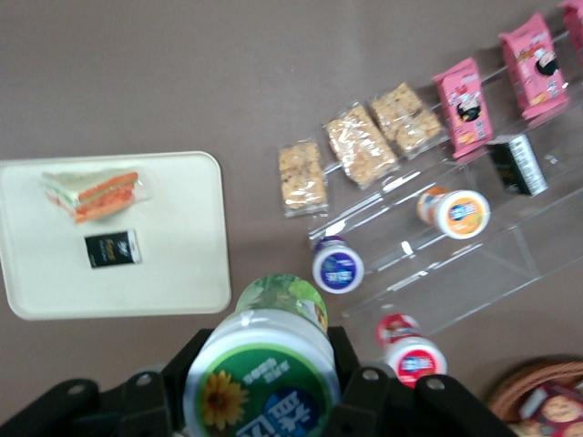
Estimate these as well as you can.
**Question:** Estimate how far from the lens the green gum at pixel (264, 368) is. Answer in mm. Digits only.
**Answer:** 116

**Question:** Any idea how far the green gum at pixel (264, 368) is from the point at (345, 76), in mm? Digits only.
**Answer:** 503

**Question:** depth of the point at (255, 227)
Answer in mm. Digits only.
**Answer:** 572

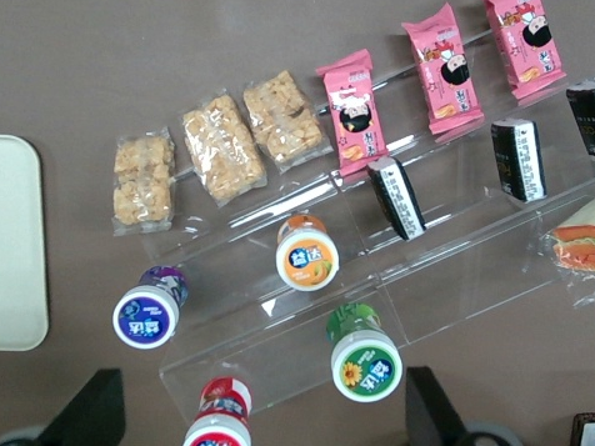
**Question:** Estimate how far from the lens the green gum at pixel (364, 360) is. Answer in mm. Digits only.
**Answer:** 377

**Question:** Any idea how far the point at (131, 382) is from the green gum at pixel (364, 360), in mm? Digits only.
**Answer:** 375

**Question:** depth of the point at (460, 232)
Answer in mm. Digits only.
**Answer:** 597

